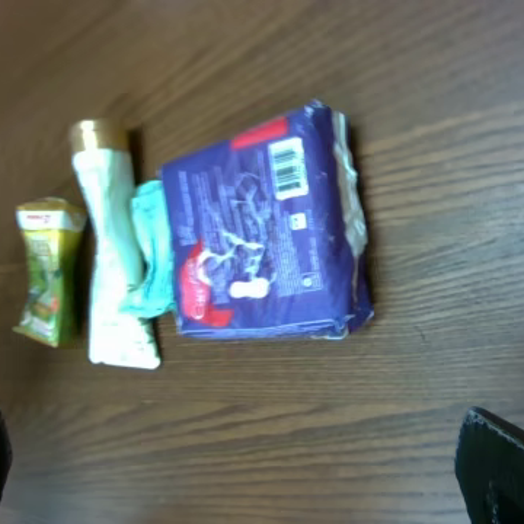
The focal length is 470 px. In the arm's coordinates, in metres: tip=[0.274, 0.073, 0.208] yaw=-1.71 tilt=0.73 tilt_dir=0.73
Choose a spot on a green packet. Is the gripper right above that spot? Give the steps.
Green packet: at (51, 219)
Where the gripper would land: (442, 325)
Gap right in the picture ≈ -0.320 m
Gap up in the picture ≈ 0.076 m
Picture right, in the arm's axes = (cos(yaw), sin(yaw)) = (cos(-1.71), sin(-1.71)) = (-0.139, -0.990)
Picture up, in the arm's axes = (-sin(yaw), cos(yaw)) = (0.990, -0.139)
Move = gap right × picture right + gap up × picture up = -0.320 × (-0.139, -0.990) + 0.076 × (0.990, -0.139) = (0.120, 0.306) m
Target = tip + move = (0.274, 0.073) + (0.120, 0.306) = (0.394, 0.379) m
Distance to move = √(0.120² + 0.306²) = 0.329 m
Lined up (within 0.02 m)? 0.329 ≥ 0.02, so no
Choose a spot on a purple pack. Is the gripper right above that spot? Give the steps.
Purple pack: at (268, 226)
Where the gripper would land: (442, 325)
Gap right in the picture ≈ -0.084 m
Gap up in the picture ≈ 0.057 m
Picture right, in the arm's axes = (cos(yaw), sin(yaw)) = (cos(-1.71), sin(-1.71)) = (-0.139, -0.990)
Picture up, in the arm's axes = (-sin(yaw), cos(yaw)) = (0.990, -0.139)
Move = gap right × picture right + gap up × picture up = -0.084 × (-0.139, -0.990) + 0.057 × (0.990, -0.139) = (0.068, 0.075) m
Target = tip + move = (0.274, 0.073) + (0.068, 0.075) = (0.342, 0.148) m
Distance to move = √(0.068² + 0.075²) = 0.101 m
Lined up (within 0.02 m)? 0.101 ≥ 0.02, so no
